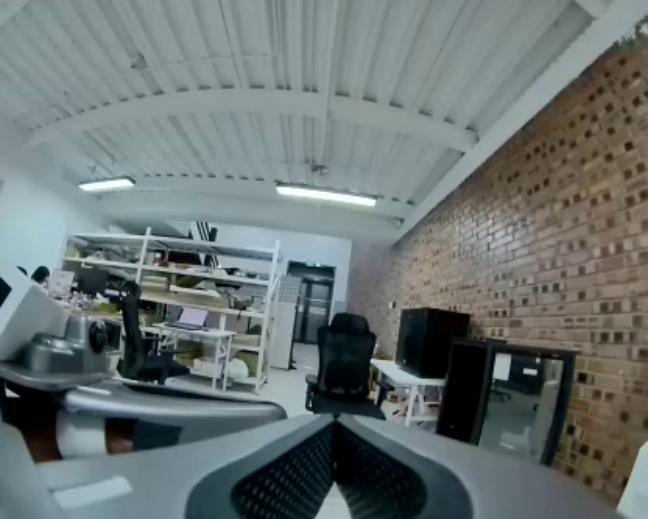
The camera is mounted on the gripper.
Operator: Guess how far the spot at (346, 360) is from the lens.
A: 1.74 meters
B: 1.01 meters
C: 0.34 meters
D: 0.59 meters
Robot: A
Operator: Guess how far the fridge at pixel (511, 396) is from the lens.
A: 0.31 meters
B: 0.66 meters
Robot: B
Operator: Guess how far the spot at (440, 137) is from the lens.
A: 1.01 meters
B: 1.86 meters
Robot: B
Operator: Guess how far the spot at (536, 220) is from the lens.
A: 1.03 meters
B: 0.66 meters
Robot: A
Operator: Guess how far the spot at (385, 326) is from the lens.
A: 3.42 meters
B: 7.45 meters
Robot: A
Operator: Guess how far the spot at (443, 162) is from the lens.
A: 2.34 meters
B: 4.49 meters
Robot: A
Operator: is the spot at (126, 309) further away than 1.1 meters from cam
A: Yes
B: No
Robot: A
